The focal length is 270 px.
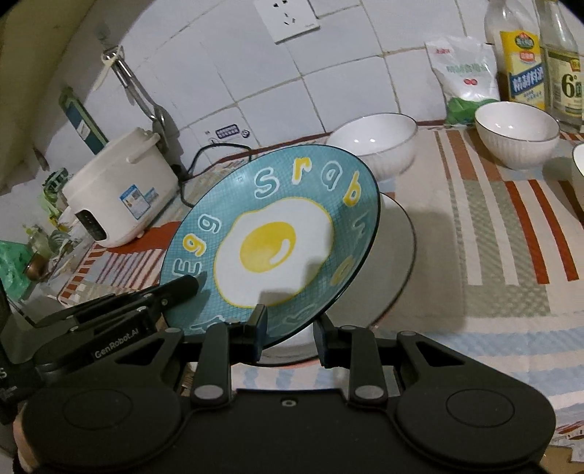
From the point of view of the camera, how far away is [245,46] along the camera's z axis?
388 mm

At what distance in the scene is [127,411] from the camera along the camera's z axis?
4.4 centimetres

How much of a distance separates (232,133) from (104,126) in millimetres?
456

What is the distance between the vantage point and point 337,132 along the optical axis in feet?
1.126

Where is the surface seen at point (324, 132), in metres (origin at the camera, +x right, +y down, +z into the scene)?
(0.072, -0.236, 0.494)

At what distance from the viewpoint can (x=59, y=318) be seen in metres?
0.170

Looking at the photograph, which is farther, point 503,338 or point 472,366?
point 503,338

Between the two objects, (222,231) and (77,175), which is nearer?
(222,231)

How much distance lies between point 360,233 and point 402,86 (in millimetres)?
377

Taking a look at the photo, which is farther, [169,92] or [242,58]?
[169,92]

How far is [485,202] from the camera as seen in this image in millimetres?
230

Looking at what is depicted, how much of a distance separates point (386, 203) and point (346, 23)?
333 millimetres

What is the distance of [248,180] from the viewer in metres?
0.251

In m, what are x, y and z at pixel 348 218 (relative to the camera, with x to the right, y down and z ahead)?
(0.040, -0.023, 0.178)

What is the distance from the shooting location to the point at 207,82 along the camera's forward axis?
46.6cm

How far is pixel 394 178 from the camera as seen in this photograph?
0.318 metres

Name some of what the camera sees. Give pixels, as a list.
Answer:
- white plate [394, 255]

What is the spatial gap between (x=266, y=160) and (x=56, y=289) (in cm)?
90.9
